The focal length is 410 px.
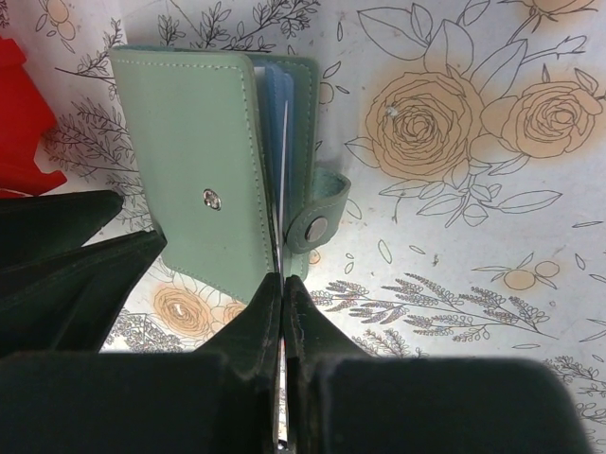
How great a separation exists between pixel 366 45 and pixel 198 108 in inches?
2.42

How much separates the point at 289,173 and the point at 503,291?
108mm

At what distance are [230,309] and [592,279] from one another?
171 mm

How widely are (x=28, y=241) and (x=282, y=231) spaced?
0.398 ft

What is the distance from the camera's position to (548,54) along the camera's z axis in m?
0.130

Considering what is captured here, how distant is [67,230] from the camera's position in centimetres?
19.1

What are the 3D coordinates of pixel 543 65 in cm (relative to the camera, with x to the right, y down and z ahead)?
(7.5, -5.1, 13.1)

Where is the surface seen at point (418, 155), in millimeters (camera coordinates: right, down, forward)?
(44, -27, 157)

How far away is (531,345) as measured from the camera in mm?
188

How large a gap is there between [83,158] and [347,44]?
0.142 m

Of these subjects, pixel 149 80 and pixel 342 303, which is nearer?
pixel 149 80

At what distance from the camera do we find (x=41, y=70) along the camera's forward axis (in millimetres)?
181

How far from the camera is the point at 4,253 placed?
17.4 cm

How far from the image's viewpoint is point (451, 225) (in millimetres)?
168

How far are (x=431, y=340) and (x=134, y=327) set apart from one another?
0.186 metres

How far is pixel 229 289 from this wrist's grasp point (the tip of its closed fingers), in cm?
3.9

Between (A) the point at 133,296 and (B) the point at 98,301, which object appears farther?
(A) the point at 133,296

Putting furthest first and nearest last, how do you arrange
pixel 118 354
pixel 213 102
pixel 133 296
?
pixel 133 296 → pixel 213 102 → pixel 118 354

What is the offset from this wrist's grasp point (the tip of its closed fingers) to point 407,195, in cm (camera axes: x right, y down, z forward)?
(4.9, -3.3, 1.7)

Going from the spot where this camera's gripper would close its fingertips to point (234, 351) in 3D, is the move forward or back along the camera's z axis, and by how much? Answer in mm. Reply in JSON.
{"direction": "back", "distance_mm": 71}

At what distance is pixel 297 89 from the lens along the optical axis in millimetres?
129

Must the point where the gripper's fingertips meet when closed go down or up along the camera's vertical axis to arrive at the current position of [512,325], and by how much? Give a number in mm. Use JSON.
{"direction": "down", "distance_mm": 24}

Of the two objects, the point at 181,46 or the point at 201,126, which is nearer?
the point at 201,126

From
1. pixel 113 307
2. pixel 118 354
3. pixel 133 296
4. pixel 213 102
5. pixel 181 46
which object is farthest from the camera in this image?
pixel 133 296

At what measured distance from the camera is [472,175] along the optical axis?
0.155m

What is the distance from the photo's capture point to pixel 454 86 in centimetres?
14.1

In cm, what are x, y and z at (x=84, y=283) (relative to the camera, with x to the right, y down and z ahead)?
(-8.8, 2.3, 16.1)
